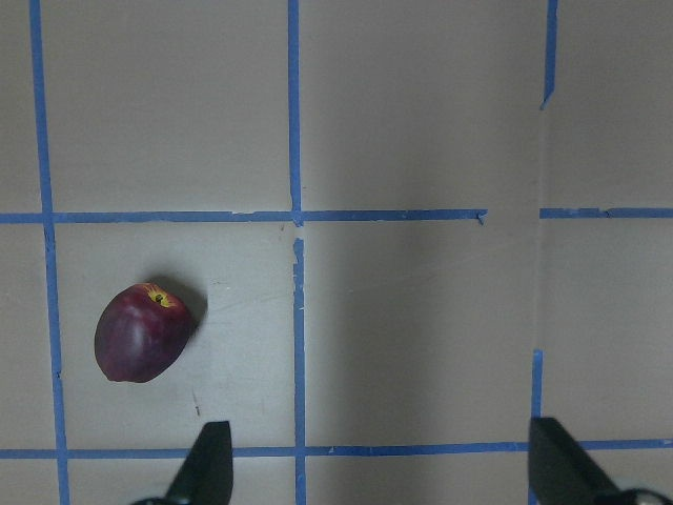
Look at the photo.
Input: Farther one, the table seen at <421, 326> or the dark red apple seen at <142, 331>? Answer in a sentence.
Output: From the camera's viewpoint, the farther of the table seen at <421, 326> and the dark red apple seen at <142, 331> is the table.
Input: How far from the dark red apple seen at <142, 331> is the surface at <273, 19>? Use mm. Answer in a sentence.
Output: Measured point to point, the surface at <273, 19> and the dark red apple seen at <142, 331> are 305 mm apart.
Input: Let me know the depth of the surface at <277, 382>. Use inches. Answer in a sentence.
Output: The estimated depth of the surface at <277, 382> from the camera is 19.2 in.
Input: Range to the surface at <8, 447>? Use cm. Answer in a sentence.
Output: Measured from the camera, the surface at <8, 447> is 48.9 cm away.
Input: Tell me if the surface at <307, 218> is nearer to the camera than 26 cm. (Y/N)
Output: N
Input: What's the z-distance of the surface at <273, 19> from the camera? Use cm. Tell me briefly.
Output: The surface at <273, 19> is at a depth of 45.1 cm.
